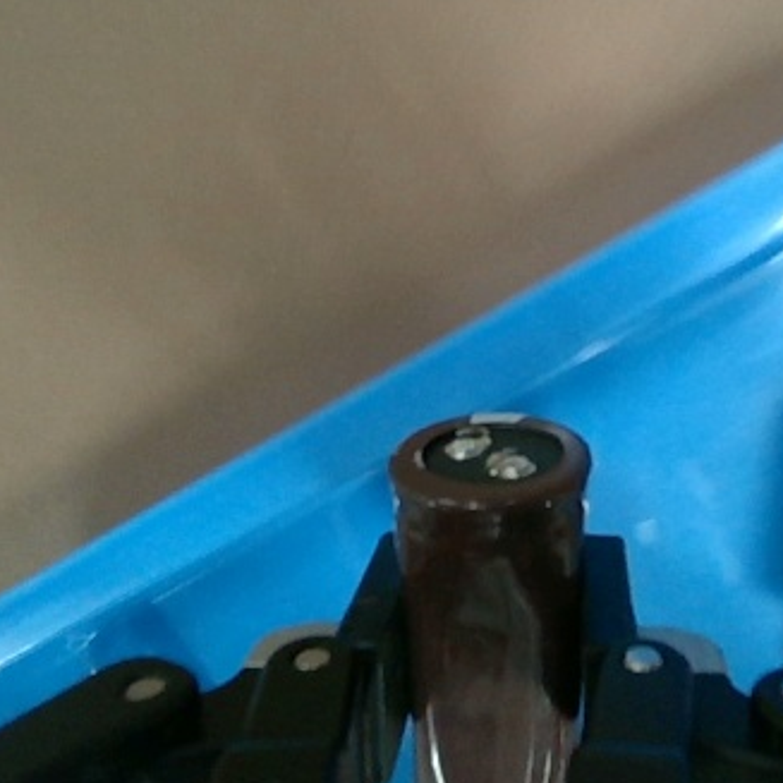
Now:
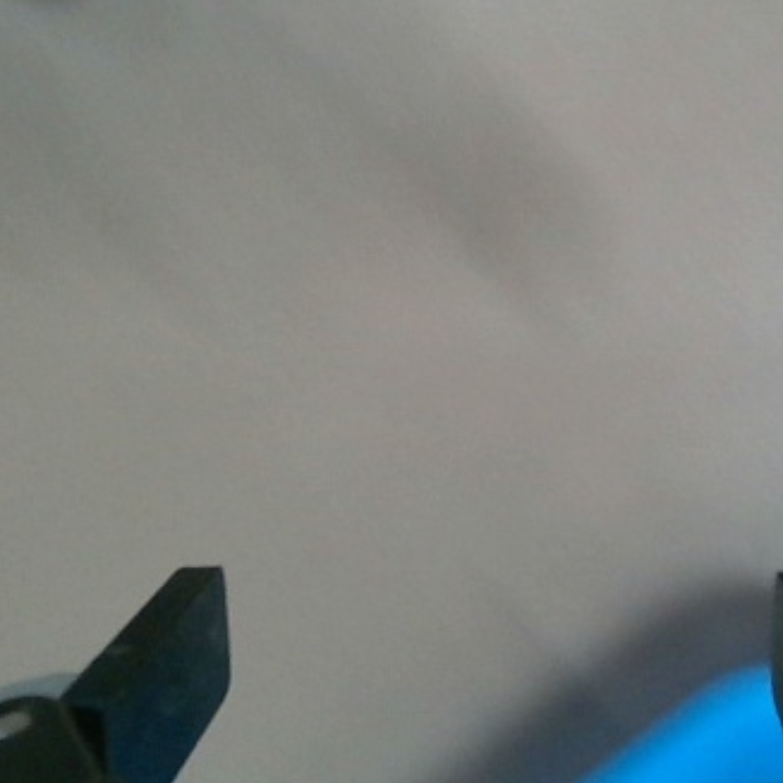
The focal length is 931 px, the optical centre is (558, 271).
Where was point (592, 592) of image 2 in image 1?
[656, 16]
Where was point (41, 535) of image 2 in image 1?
out of view
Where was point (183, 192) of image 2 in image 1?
out of view
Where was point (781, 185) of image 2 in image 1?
out of view
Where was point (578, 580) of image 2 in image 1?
out of view
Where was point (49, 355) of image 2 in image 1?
out of view
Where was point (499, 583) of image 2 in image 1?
out of view
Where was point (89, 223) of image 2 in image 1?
out of view
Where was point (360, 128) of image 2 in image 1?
out of view
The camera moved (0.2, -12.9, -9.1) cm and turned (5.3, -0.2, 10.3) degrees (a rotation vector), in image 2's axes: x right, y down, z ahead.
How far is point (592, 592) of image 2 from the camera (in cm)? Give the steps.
Same point in image 1: (656, 16)
Lens distortion: small
With the camera's turn undone = (656, 16) rotated by (-5.3, 0.2, -10.3) degrees = (619, 93)
Disparity in y = 93 − 592 = -499 px
Pixels from centre = 93 − 271 = -178 px
Depth = (focal length × move down − pixels from centre × move ahead) ÷ disparity = (931 × (-12.9) − (-178) × (-9.1)) ÷ (-499) = (-12009.9 − 1619.8) ÷ (-499) = -13629.7 ÷ (-499) = 27.3 cm
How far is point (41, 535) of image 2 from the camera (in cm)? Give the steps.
Same point in image 1: out of view, so can't triangulate
Depth by eye ≈ 27.2 cm
